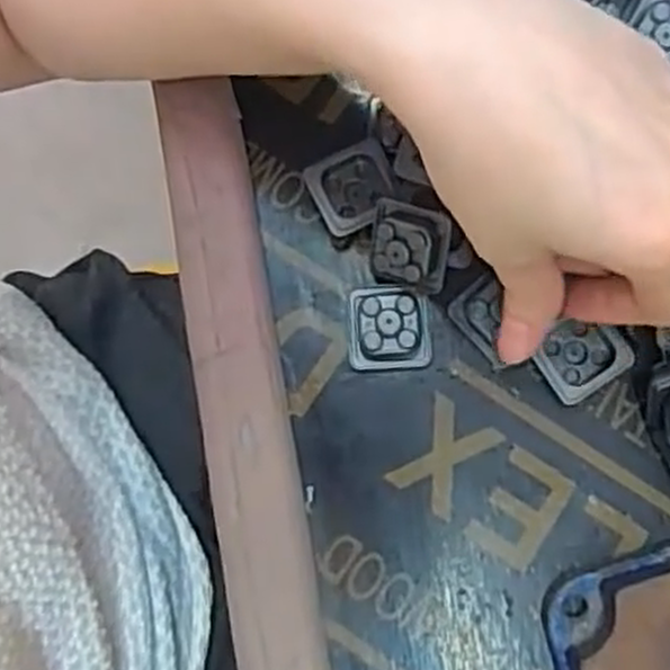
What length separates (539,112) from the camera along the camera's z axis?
22.1 cm

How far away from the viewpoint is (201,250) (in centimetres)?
34.0

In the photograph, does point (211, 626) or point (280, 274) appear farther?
point (211, 626)

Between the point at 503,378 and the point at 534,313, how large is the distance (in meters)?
0.044

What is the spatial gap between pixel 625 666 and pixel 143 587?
221 mm

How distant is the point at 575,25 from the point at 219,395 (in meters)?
0.179

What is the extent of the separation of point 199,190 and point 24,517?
0.415 feet

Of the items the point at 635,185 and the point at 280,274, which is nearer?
the point at 635,185

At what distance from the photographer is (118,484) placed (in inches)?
17.45

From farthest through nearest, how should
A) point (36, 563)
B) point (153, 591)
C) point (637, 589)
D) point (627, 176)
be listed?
point (153, 591) > point (36, 563) > point (637, 589) > point (627, 176)

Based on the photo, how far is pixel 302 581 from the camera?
0.320 m

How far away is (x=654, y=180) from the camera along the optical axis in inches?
8.99

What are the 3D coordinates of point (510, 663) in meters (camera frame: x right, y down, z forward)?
(0.061, 0.112, 0.318)

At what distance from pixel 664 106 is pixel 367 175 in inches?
5.11

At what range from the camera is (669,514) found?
321 mm

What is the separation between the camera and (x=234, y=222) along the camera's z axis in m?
0.340

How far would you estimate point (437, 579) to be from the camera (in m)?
0.325

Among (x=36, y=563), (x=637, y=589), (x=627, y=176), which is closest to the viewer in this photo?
(x=627, y=176)

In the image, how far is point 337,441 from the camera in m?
0.334

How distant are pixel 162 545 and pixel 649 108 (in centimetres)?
31.1

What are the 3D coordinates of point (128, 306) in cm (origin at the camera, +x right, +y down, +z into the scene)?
(-10.8, -1.6, 49.3)

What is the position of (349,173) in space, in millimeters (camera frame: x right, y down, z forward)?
(6, -61, 341)

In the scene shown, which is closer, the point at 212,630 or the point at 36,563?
the point at 36,563
